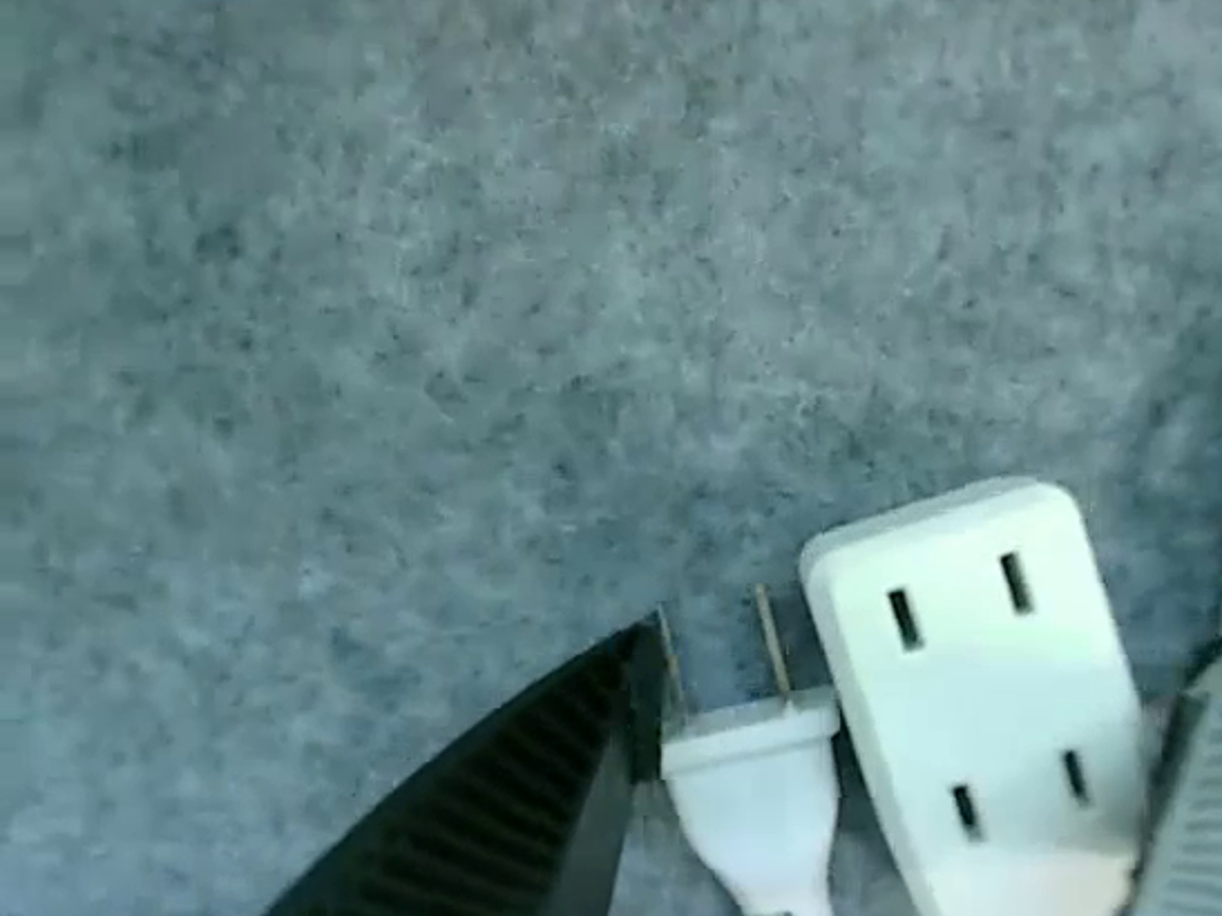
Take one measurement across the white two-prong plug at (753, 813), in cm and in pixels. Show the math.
Physical size ≈ 1.8 cm
Edge pixels: (679, 816), (835, 811)
Size in the image = sqrt((835 - 679)^2 + (816 - 811)^2) = 156 px
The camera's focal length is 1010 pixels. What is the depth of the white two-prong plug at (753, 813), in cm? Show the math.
Distance from the camera = focal length * physical size / size in the image = 1010 * 1.8 / 156 = 11.7 cm
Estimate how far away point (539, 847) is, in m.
0.09
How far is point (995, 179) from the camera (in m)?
0.12
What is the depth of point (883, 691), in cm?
10.6
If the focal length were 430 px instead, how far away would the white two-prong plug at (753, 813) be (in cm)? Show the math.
Distance from the camera = focal length * physical size / size in the image = 430 * 1.8 / 156 = 5.0 cm
